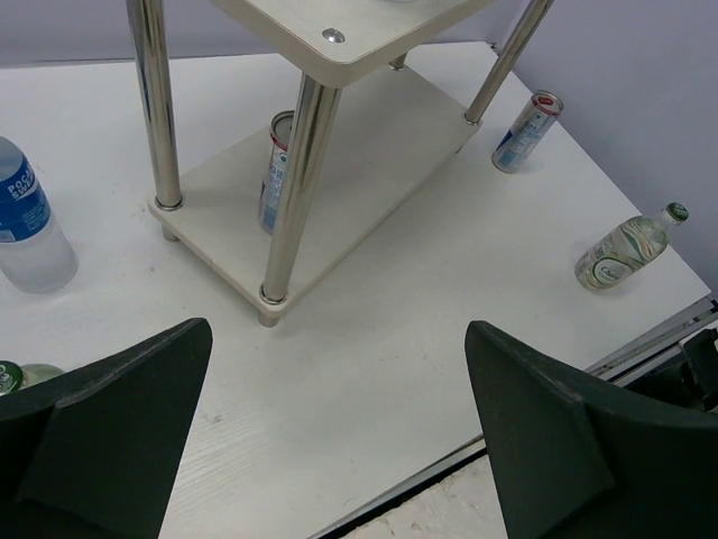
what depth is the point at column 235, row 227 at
approx. 484 millimetres
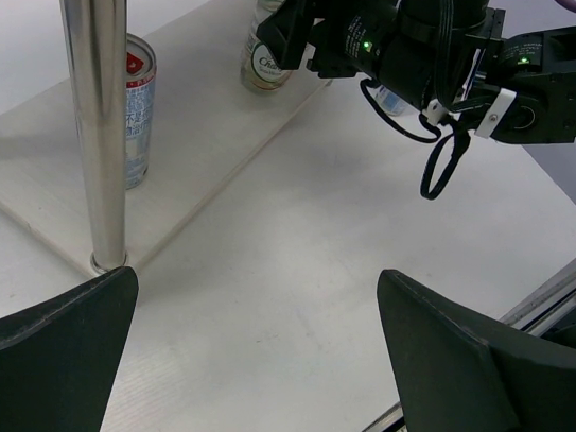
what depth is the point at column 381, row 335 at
approx. 459 millimetres
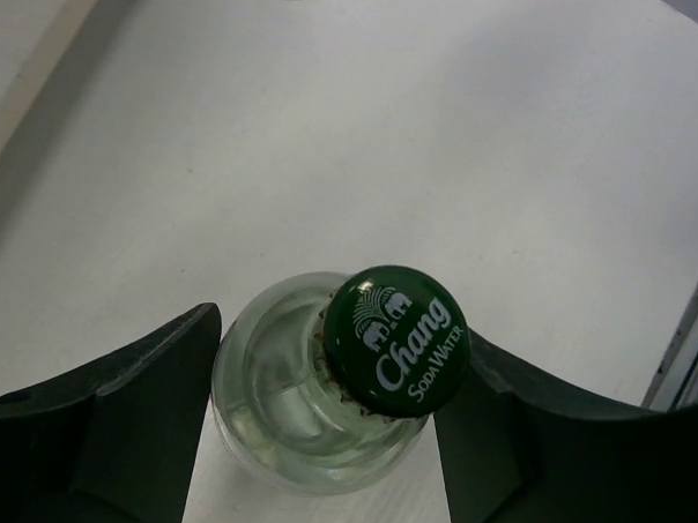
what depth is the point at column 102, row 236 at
approx. 242 millimetres
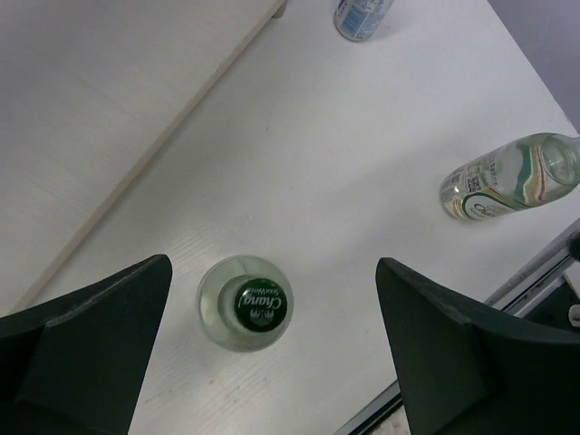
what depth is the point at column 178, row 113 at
approx. 283 millimetres
